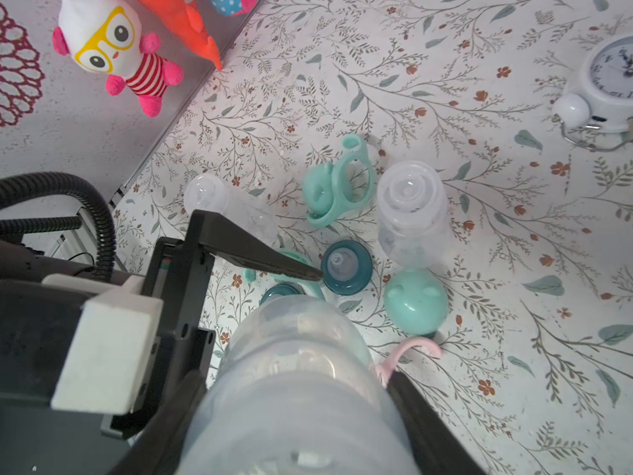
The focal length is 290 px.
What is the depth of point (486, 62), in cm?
39.5
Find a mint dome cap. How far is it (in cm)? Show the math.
Location: (416, 302)
Opposite edges: (395, 325), (436, 278)
Size in the image = sqrt((436 - 395)^2 + (325 - 278)^2) = 62 px
True size ≈ 6.3 cm
Distance from the camera = focal length * true size / size in the image = 290 * 6.3 / 62 = 29.5 cm
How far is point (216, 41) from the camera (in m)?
0.616
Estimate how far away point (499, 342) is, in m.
0.299
